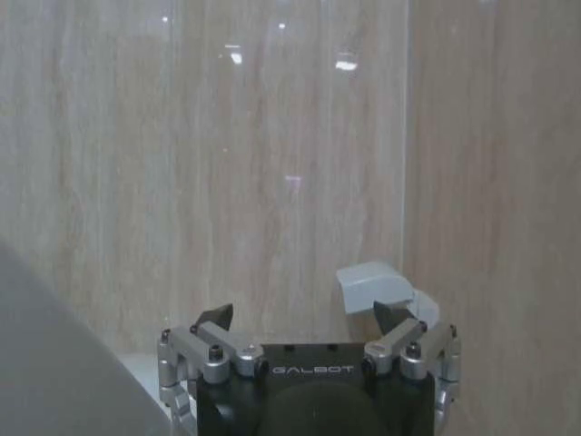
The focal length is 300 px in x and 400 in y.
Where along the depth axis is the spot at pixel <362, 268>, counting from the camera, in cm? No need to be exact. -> Roughly 50 cm from the viewpoint.
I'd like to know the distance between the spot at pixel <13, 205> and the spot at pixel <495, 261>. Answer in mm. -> About 788 mm.
